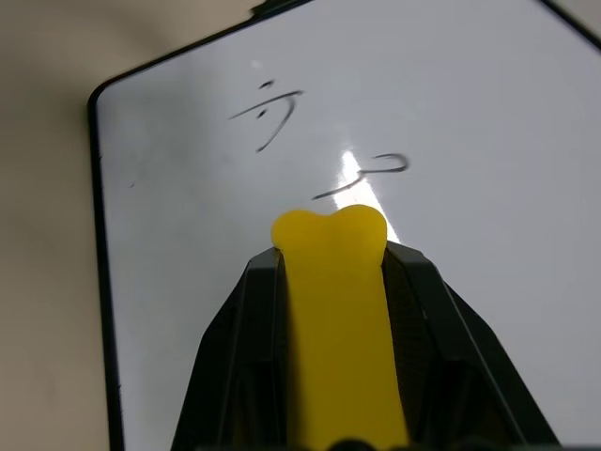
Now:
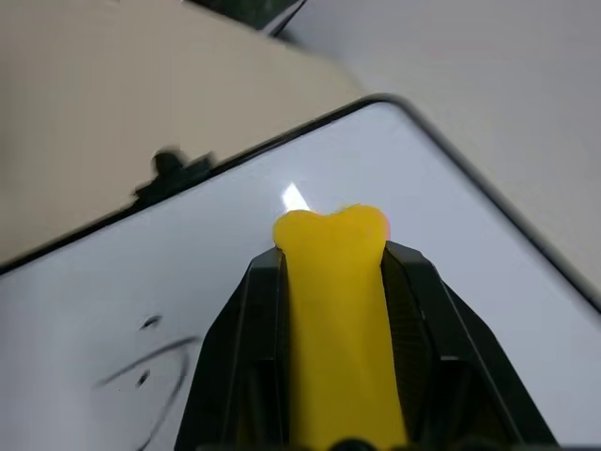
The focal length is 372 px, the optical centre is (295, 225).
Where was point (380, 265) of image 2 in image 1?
on the gripper
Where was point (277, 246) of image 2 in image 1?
on the gripper
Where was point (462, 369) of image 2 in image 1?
on the gripper
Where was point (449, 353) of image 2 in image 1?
on the gripper
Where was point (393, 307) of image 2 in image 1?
on the gripper
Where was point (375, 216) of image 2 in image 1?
moved
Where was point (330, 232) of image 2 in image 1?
moved
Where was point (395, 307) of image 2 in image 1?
on the gripper
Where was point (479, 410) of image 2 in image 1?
on the gripper
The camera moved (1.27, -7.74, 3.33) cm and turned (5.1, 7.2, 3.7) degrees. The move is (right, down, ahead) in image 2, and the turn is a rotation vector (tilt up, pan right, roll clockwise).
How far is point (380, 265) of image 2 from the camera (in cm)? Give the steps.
Match in image 1: it moves with the camera, so can't triangulate
Estimated depth ≈ 9.5 cm
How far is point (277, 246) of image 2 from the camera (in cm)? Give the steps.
Match in image 1: it moves with the camera, so can't triangulate
Estimated depth ≈ 9.9 cm
